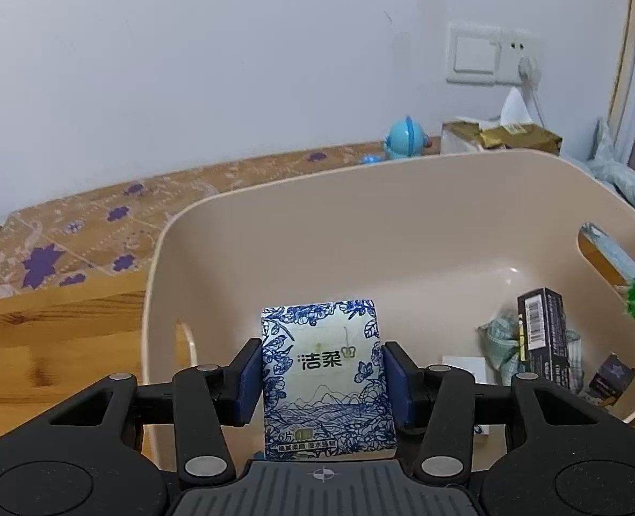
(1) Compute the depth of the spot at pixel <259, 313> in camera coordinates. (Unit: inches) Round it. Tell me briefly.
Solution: I'd estimate 12 inches.
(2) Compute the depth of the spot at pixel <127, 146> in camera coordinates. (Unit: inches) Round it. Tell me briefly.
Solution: I'd estimate 19 inches.
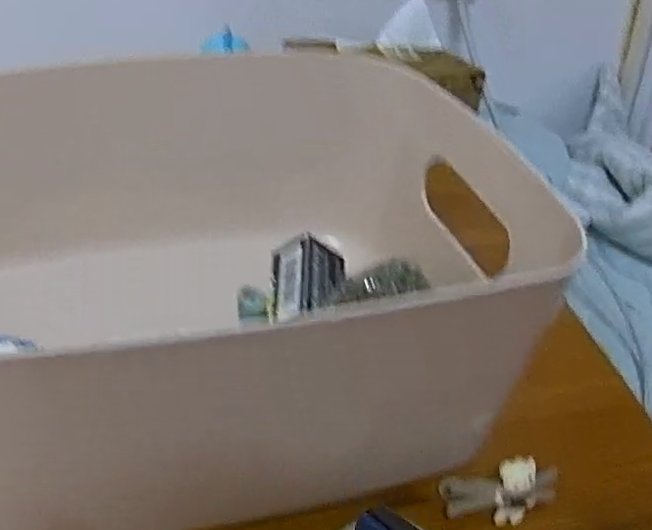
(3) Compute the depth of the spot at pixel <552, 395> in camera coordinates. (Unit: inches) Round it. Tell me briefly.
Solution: I'd estimate 15 inches.
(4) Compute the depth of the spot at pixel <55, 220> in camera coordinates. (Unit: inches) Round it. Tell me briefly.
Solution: I'd estimate 15 inches.
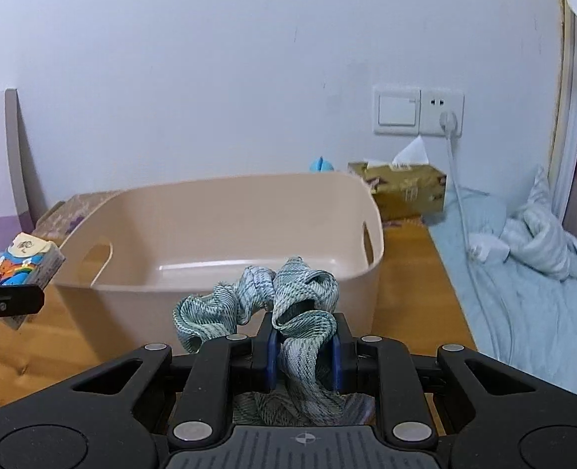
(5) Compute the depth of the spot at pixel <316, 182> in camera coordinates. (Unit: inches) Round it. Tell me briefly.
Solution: I'd estimate 16 inches.
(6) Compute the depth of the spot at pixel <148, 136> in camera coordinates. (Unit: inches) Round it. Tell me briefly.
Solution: I'd estimate 27 inches.
